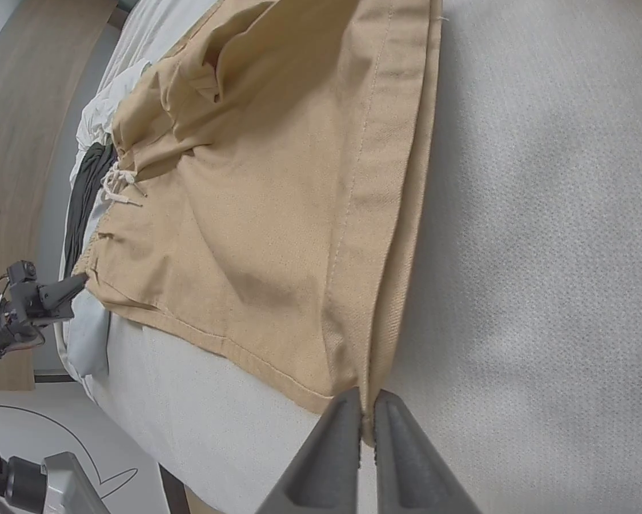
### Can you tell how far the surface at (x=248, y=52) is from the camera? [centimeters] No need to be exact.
~18 centimeters

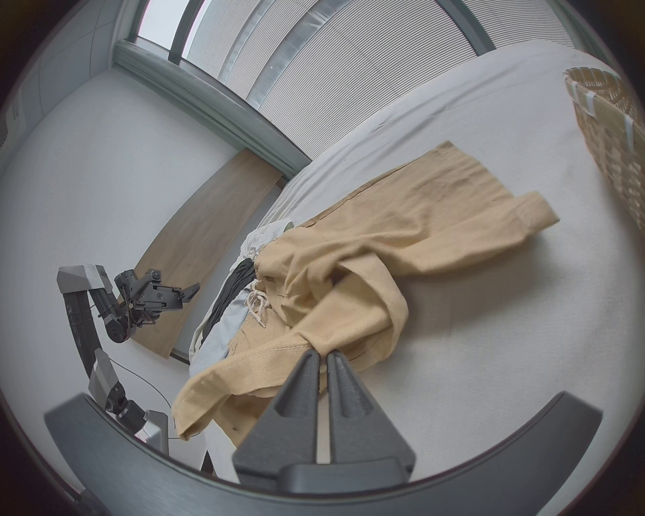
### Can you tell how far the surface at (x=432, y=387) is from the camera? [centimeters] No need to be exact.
~8 centimeters

